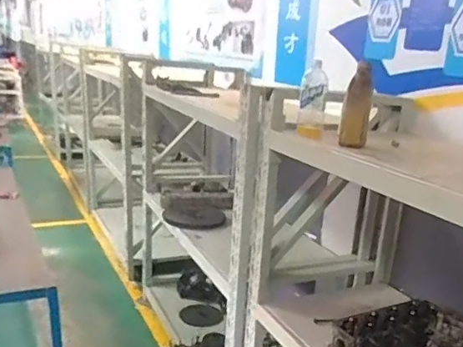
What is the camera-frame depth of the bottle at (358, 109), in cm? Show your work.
Edges: (364, 60), (350, 147)
True size parallel to the image plane ~ 24.1 cm
Apparent size = sqrt((364 - 350)**2 + (147 - 60)**2) = 88 px
Focal length ~ 500 px
Depth = focal length * true size / apparent size = 500 * 24.1 / 88 = 136.9 cm
